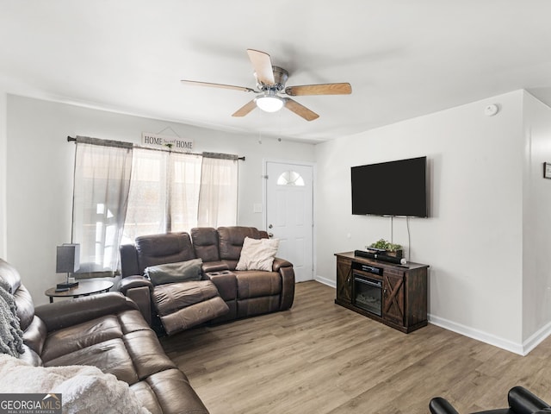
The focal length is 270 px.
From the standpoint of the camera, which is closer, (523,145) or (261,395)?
(261,395)

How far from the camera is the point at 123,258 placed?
3.20 meters

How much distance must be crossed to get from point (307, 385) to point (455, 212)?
2428 mm

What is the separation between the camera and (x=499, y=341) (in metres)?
2.72

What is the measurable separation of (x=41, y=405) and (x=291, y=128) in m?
3.91

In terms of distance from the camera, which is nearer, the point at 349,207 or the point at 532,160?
the point at 532,160

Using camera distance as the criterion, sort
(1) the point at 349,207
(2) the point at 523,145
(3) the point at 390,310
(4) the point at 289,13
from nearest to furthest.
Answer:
(4) the point at 289,13 → (2) the point at 523,145 → (3) the point at 390,310 → (1) the point at 349,207

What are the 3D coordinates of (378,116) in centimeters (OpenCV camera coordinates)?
(133, -116, 351)

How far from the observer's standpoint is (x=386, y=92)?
9.02 ft

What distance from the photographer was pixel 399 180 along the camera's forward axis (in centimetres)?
353

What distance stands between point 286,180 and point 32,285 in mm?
3706

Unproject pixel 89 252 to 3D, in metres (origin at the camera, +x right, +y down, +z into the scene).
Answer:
(-2.23, 0.54, 3.24)

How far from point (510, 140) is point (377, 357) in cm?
246

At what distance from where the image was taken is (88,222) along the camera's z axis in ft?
10.7

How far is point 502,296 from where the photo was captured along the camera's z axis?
2.73 m

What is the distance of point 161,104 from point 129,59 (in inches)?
39.0

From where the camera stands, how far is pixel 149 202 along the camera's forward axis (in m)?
3.63

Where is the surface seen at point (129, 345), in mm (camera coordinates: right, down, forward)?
(-949, 899, 1765)

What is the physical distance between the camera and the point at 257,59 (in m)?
1.69

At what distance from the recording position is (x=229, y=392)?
2.04 meters

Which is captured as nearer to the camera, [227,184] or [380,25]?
[380,25]

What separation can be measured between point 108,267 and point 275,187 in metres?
2.72

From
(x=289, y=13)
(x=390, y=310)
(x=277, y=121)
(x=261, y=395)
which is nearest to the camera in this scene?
(x=289, y=13)
